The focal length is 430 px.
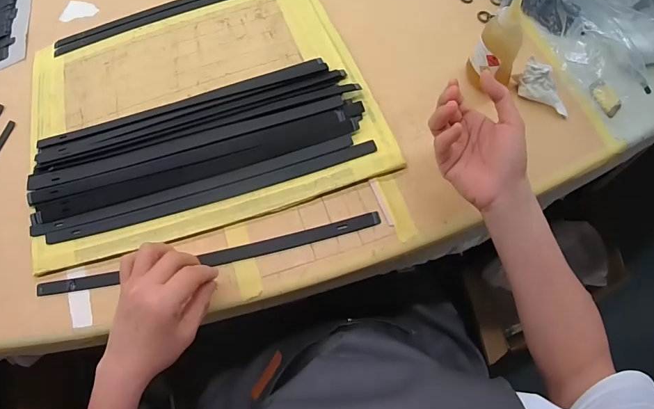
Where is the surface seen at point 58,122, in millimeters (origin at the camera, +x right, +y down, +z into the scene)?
(-369, -107, 500)

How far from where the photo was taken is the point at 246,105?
19.87 inches

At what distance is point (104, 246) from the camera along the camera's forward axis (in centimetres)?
43.7

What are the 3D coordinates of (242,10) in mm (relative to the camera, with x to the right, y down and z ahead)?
(-118, -290, 581)

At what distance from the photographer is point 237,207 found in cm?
46.9

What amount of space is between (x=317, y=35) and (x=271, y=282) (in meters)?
0.35

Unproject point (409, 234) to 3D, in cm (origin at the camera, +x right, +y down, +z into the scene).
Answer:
(9.2, 3.5, 46.7)

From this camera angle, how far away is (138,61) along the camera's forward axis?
0.54 m

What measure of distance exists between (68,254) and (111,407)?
202mm

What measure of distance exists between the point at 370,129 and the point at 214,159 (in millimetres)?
188

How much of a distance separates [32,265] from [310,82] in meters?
0.42

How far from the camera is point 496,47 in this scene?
48.7cm

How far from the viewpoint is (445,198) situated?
19.09 inches

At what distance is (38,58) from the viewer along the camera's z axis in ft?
1.77

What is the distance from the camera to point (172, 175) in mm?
465

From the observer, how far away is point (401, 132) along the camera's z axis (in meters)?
0.52

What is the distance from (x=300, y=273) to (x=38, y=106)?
0.45 metres
